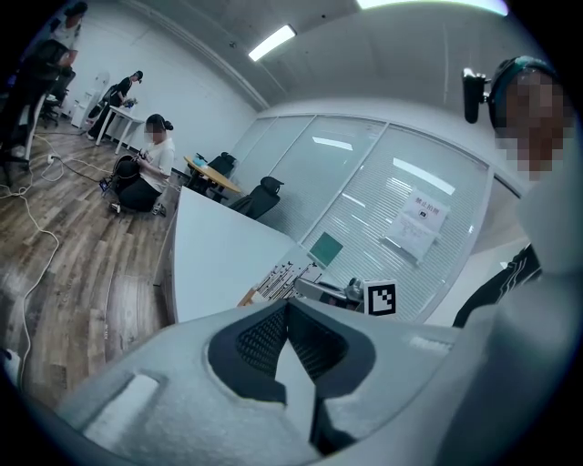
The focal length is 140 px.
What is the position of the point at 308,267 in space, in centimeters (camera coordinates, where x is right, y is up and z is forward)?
(3.8, -7.6, 27.7)

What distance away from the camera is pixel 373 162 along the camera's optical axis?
1.12 m

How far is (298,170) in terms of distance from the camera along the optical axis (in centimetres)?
165.1

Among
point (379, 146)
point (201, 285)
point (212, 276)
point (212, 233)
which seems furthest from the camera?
point (379, 146)

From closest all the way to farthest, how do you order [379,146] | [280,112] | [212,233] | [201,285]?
[201,285], [212,233], [379,146], [280,112]

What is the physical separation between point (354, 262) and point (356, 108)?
1993 millimetres

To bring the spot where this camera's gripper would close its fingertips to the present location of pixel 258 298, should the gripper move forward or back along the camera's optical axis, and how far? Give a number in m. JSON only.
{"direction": "forward", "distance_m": 0.173}

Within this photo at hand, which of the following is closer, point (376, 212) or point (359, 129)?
point (376, 212)

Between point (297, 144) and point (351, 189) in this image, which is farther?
point (297, 144)

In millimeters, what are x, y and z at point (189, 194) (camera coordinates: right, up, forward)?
(-532, 192, 619)

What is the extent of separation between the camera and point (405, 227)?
0.84m

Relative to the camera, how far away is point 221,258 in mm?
410

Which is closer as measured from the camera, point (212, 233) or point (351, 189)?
point (212, 233)

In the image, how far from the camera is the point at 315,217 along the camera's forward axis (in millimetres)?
1326

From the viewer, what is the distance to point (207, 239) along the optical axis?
0.43m

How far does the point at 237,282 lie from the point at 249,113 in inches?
184.83

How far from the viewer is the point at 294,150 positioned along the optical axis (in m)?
1.81

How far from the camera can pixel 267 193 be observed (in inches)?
57.16

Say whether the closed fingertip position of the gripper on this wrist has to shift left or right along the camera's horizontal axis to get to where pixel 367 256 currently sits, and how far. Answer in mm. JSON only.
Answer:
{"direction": "right", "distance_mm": 586}

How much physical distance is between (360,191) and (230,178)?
268.5 cm

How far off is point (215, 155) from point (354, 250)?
14.074 ft

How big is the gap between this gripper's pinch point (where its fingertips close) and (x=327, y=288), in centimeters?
16.4

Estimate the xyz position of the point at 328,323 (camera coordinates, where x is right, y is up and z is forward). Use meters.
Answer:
(0.021, -0.051, 0.065)

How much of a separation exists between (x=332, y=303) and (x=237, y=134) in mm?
4641

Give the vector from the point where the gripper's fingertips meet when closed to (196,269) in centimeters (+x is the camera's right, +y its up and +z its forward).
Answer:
(-23.7, -4.3, 18.2)

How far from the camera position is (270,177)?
1.51 metres

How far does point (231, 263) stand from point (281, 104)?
12.929 ft
